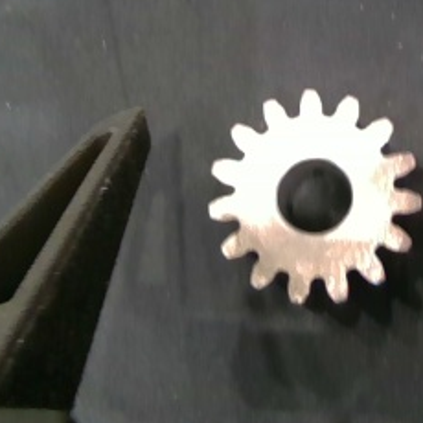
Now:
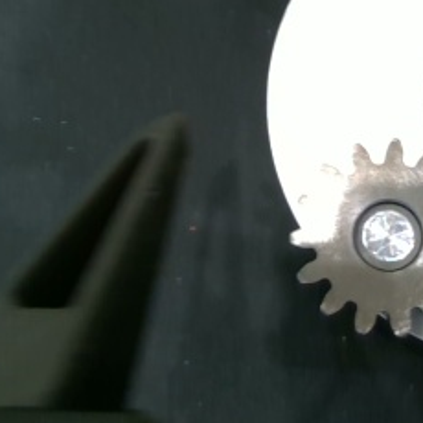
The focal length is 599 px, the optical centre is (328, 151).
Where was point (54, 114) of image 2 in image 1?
[382, 5]
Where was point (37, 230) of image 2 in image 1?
hidden
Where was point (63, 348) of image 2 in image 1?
on the gripper
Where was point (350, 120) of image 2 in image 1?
out of view
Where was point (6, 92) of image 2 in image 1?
out of view
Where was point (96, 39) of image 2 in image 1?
out of view
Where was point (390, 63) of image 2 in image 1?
out of view
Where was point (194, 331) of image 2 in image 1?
out of view
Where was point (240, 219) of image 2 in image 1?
out of view
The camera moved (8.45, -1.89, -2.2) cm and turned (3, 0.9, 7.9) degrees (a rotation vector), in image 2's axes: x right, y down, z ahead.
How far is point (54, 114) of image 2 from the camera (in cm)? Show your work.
Match in image 1: (382, 5)
Lens distortion: small
Corrected for the turn = (382, 5) rotated by (-3, -0.9, -7.9) degrees = (354, 33)
Disparity in x = 354 − 54 = 300 px
Pixels from centre = 354 − 328 = 26 px
Depth = (focal length × move right − pixels from centre × move ahead) ÷ disparity = (599 × 8.45 − 26 × (-2.2)) ÷ 300 = (5061.55 − (-57.2)) ÷ 300 = 5118.75 ÷ 300 = 17.1 cm
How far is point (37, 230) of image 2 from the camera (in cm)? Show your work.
Match in image 1: hidden, so can't triangulate
Estimated depth ≈ 16.4 cm
